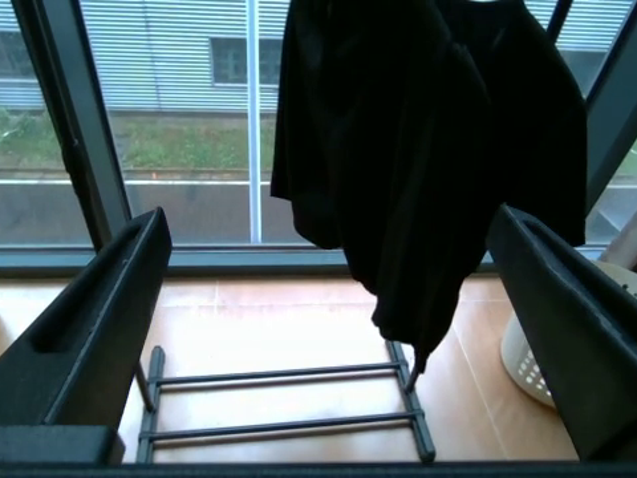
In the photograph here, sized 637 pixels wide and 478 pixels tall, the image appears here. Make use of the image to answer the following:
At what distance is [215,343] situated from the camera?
1.393 meters

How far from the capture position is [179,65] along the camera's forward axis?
1.136m

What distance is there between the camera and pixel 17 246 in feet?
4.888

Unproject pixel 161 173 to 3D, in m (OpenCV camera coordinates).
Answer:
(-0.513, -0.214, 1.374)

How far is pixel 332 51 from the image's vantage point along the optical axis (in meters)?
0.616

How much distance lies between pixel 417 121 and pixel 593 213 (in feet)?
4.253

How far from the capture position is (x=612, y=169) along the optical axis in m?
1.251

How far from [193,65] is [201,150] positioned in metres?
0.270

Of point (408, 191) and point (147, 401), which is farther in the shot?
point (147, 401)

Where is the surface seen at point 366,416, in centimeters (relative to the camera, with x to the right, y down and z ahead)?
(13.8, 51.2, 124.3)

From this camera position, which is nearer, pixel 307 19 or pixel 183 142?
pixel 307 19

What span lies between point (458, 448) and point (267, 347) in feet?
2.080

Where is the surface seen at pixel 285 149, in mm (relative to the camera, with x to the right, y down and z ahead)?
(-65, -176, 840)

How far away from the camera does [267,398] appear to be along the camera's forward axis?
126.5cm

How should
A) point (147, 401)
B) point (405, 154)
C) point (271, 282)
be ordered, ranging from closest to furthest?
point (405, 154)
point (147, 401)
point (271, 282)

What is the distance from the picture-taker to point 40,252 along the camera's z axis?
1.530 meters

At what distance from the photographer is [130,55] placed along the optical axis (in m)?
1.103

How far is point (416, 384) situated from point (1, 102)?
1.419m

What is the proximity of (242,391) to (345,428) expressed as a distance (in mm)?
322

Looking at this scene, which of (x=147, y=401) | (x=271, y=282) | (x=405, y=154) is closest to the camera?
(x=405, y=154)

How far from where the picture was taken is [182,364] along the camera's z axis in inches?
52.11

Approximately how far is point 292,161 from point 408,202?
31.9 cm

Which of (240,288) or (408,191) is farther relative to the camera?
(240,288)
